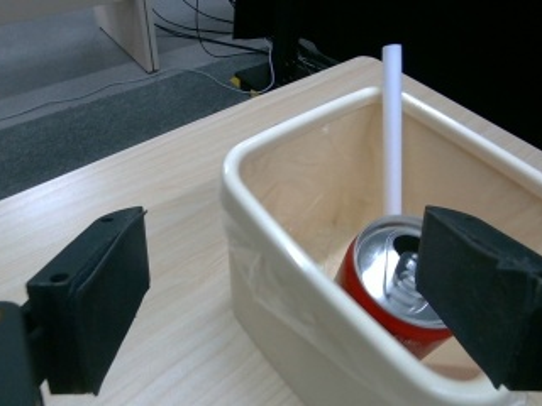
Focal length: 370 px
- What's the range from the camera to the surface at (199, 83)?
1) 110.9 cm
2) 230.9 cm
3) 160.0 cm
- 3
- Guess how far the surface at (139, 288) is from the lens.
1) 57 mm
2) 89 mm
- 2
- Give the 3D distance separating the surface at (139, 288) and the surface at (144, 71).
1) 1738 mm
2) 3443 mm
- 1
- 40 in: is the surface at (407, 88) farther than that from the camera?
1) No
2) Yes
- 1
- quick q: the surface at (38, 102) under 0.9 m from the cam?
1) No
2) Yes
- 1
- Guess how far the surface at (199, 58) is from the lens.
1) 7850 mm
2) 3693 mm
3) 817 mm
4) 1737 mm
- 4
